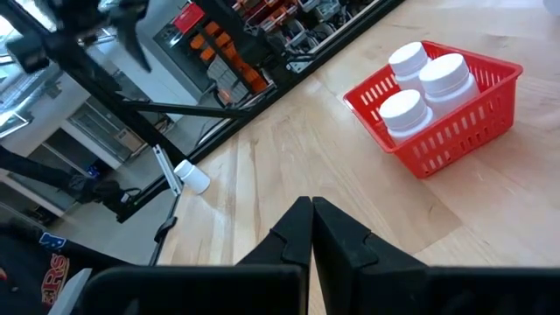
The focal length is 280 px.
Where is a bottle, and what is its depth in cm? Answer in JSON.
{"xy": [405, 112], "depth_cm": 23.4}
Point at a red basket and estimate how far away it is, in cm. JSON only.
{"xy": [481, 119], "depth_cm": 22.8}
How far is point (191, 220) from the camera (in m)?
0.537
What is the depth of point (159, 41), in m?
4.146
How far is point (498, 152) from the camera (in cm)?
23.5
